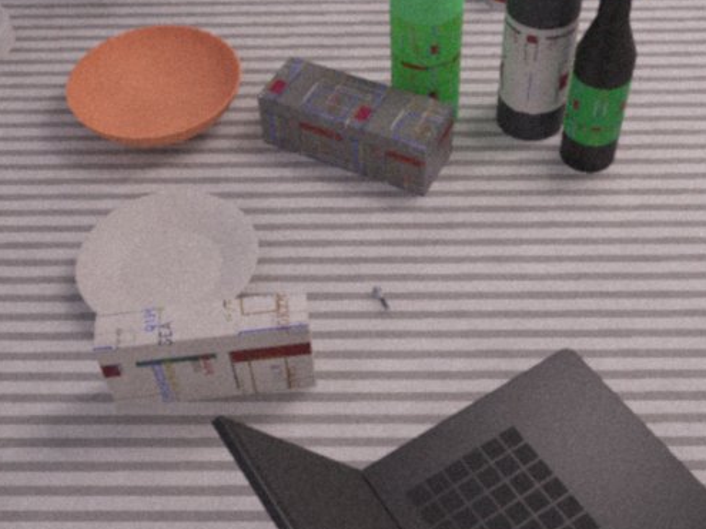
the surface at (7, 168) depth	108.3 centimeters
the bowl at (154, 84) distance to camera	115.7 centimeters
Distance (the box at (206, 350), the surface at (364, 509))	19.3 centimeters
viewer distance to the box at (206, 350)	82.5 centimeters
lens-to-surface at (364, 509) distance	73.9 centimeters
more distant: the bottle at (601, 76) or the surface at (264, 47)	the surface at (264, 47)
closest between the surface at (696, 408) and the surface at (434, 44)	the surface at (696, 408)
